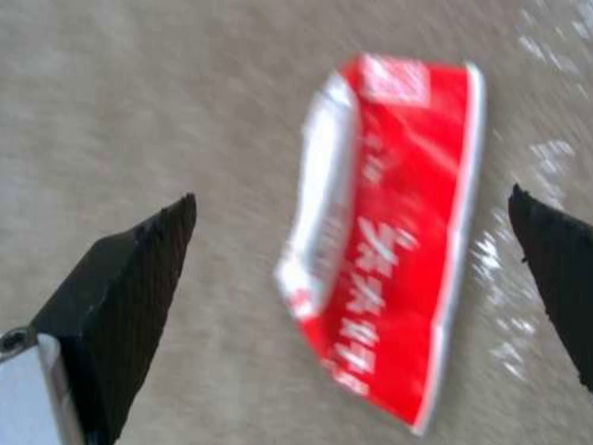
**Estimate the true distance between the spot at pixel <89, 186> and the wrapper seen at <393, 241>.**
The 3D distance between the spot at pixel <89, 186> and the wrapper seen at <393, 241> comes to 9.9 inches.

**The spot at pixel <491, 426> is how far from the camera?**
The scene depth at the spot at pixel <491, 426> is 8.7 inches.

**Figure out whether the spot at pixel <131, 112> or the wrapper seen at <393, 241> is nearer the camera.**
Between the wrapper seen at <393, 241> and the spot at pixel <131, 112>, the one closer to the camera is the wrapper seen at <393, 241>.

